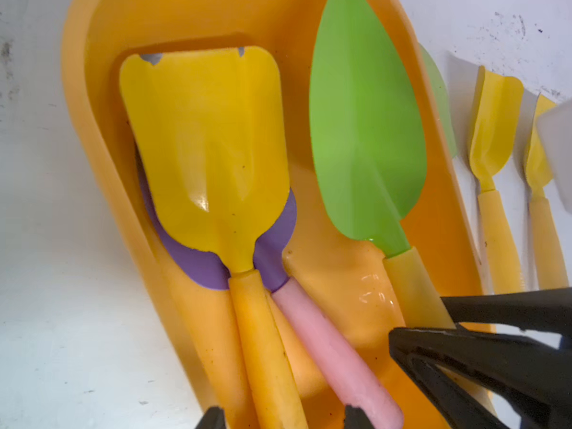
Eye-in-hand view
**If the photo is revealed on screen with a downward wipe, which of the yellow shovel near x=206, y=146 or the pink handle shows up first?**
the yellow shovel

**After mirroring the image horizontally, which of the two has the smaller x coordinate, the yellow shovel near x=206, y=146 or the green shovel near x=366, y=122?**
the green shovel

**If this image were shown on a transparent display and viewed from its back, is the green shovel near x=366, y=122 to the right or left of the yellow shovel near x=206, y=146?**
left

